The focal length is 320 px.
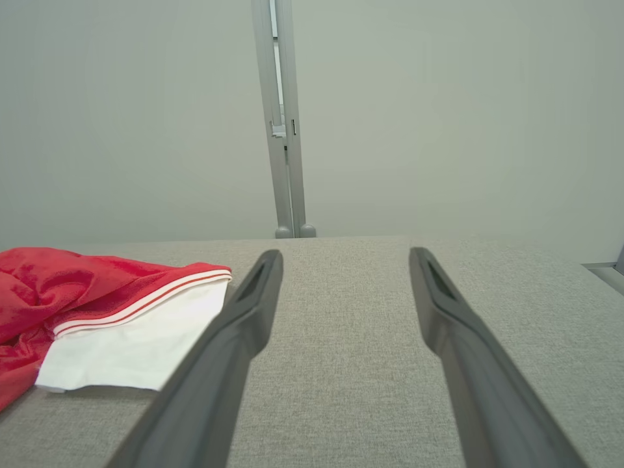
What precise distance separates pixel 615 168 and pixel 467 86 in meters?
0.465

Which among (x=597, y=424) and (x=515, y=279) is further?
(x=515, y=279)

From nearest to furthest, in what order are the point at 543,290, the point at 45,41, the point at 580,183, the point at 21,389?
the point at 21,389 < the point at 543,290 < the point at 45,41 < the point at 580,183

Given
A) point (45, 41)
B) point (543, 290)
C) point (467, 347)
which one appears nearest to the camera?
point (467, 347)

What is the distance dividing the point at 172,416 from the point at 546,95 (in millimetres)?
914

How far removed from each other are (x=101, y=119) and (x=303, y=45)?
1.547 ft

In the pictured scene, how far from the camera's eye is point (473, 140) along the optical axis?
2.412 feet

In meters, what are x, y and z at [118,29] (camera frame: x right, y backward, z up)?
(-0.389, -0.651, 0.412)

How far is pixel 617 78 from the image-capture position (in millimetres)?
664

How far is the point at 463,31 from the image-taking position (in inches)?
25.29

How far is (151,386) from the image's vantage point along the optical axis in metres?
0.241

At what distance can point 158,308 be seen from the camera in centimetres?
31.2

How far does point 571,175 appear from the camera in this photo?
2.503 feet

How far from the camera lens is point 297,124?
0.735 m

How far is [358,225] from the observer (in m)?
0.841

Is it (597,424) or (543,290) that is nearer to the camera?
(597,424)

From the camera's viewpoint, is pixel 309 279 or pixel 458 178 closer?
pixel 309 279

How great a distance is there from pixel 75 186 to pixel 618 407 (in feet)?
3.309

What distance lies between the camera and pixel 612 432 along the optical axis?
195mm

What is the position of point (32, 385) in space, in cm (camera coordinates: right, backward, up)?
(-22.2, -25.8, -12.1)

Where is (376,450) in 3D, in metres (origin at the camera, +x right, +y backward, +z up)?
(0.042, -0.201, -0.139)

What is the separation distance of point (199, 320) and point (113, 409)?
89mm

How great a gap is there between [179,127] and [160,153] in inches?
3.04
